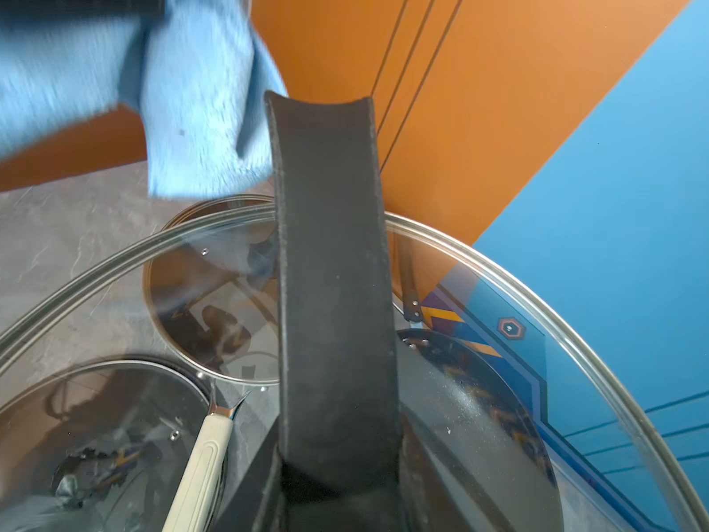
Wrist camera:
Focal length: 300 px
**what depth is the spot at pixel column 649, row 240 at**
370mm.

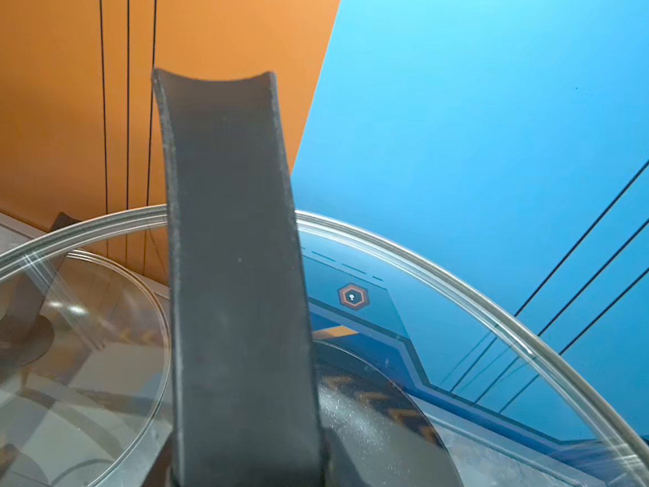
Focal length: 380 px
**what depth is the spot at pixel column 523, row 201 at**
459mm.

